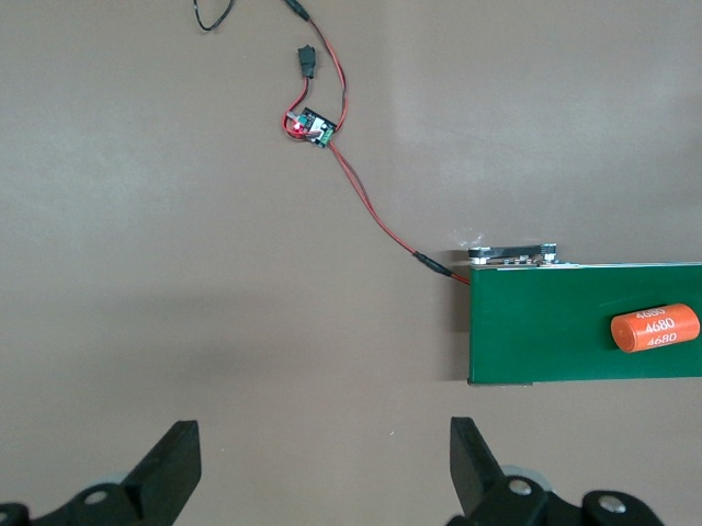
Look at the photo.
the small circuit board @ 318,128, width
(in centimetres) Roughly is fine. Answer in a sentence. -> The small circuit board @ 318,128 has a width of 4 centimeters.
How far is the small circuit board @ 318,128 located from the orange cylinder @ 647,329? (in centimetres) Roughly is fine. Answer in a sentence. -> The actual distance between the small circuit board @ 318,128 and the orange cylinder @ 647,329 is close to 48 centimeters.
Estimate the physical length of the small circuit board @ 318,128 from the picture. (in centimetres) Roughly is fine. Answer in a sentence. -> End to end, the small circuit board @ 318,128 spans about 5 centimeters.
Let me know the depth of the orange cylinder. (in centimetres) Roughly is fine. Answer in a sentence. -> As far as I can tell, the orange cylinder is 50 centimeters from the camera.
